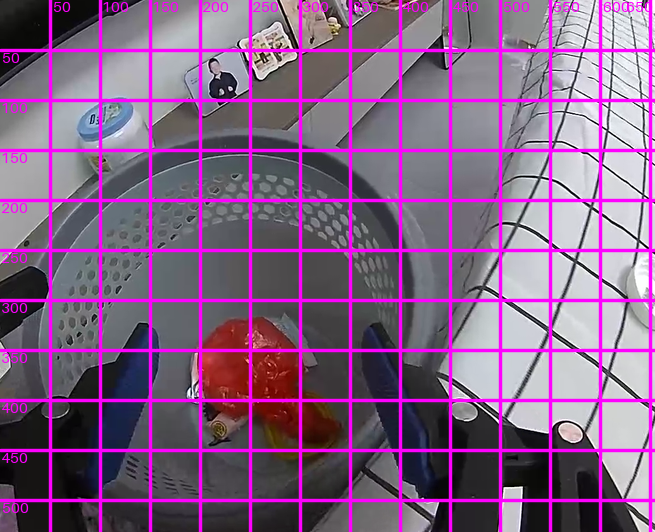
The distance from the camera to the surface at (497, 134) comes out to 138.1 cm.
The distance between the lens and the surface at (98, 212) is 25.9 cm.
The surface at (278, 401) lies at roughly 35.1 cm from the camera.
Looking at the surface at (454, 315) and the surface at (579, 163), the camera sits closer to the surface at (454, 315).
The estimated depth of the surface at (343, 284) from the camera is 32.3 cm.
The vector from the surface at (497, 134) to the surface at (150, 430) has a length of 151.2 cm.
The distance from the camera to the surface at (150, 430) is 32.6 cm.
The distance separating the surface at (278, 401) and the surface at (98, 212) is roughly 23.2 cm.
